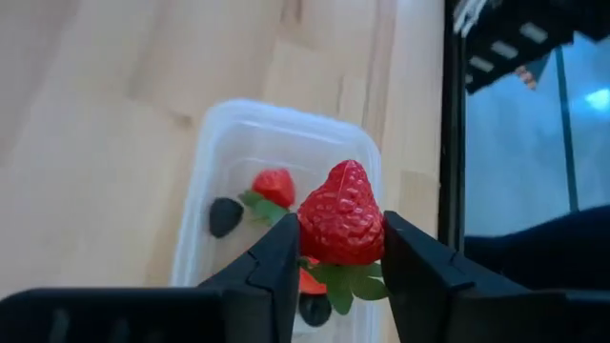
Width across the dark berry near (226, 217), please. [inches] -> 0.9 inches.
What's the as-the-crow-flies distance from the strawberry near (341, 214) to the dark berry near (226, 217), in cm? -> 13.3 centimetres.
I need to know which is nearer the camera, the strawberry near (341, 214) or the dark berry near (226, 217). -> The strawberry.
